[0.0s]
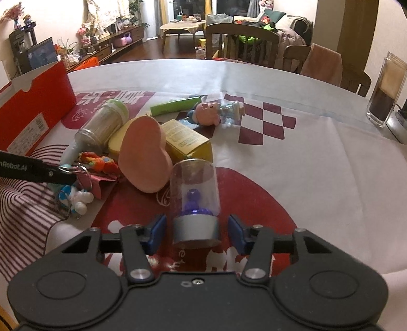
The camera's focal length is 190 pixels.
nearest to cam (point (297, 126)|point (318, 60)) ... point (297, 126)
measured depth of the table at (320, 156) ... 9 inches
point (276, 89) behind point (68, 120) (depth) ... 2 inches
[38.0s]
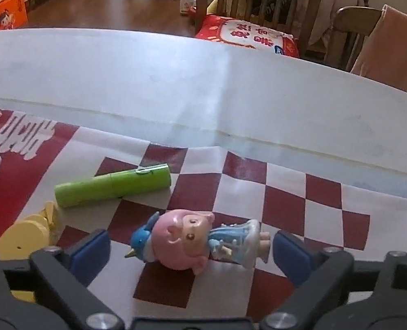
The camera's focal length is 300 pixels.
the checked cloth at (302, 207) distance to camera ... 8 inches
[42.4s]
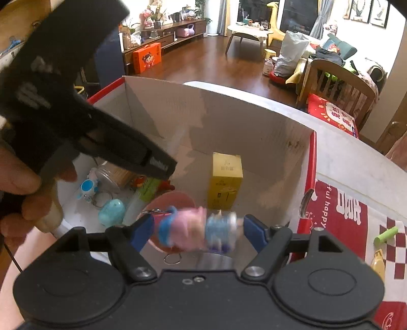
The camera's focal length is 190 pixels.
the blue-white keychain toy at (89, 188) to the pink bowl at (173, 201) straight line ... 5 inches
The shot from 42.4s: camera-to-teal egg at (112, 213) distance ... 8 inches
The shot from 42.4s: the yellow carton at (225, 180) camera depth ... 7 inches
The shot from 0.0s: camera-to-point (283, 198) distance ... 7 inches
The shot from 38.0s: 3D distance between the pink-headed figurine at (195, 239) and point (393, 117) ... 12 inches
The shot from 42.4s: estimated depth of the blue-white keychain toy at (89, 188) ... 9 inches
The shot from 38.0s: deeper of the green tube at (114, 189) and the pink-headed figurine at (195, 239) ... the green tube
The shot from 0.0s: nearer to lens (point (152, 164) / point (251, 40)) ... point (152, 164)
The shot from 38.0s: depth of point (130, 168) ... 9 inches
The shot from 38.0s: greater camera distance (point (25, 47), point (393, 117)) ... point (25, 47)
